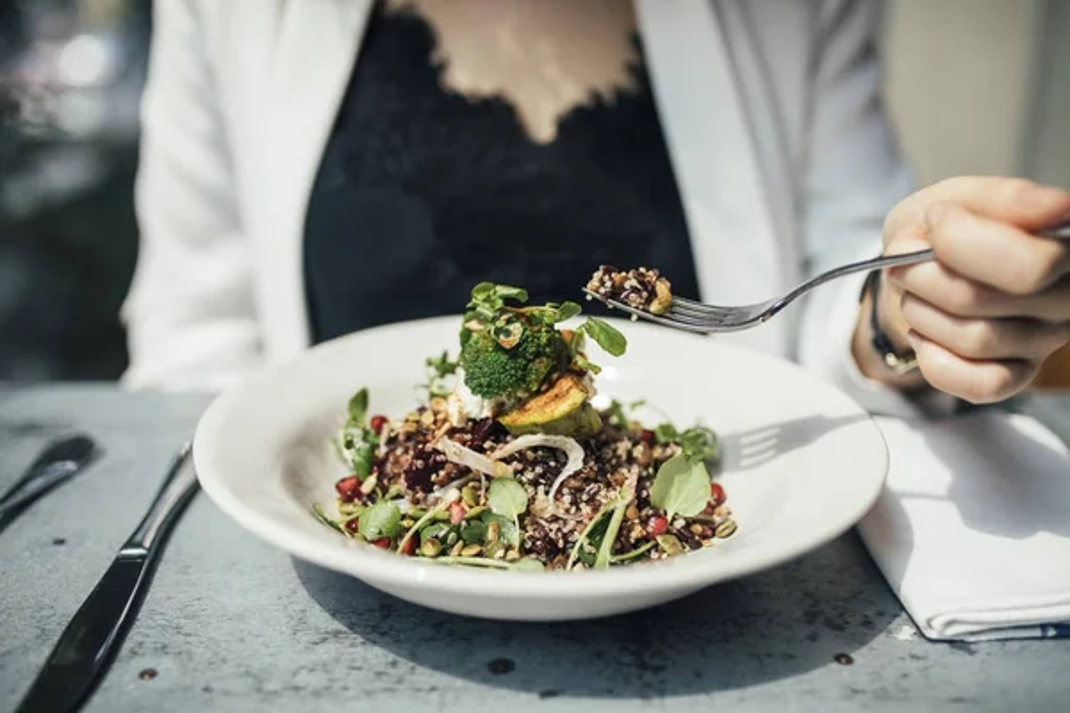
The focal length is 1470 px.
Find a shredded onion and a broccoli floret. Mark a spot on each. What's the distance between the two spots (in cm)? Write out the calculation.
Shredded onion: at (548, 442), depth ≈ 56.2 cm
Broccoli floret: at (512, 362), depth ≈ 55.4 cm
Difference in the image plane ≈ 3.4 cm
Depth difference = 56.2 - 55.4 = 0.8 cm
Total distance = √(difference in the image plane² + depth difference²) = √(3.4² + 0.8²) = 3.5 cm
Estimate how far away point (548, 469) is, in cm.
56.4
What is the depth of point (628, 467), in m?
0.580
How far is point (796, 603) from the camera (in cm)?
53.8
